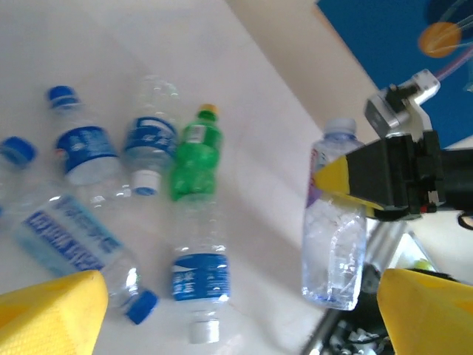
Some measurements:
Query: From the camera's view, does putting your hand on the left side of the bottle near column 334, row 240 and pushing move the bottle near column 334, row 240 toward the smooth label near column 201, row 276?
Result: no
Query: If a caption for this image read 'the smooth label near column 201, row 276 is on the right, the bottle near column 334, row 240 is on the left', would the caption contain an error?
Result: yes
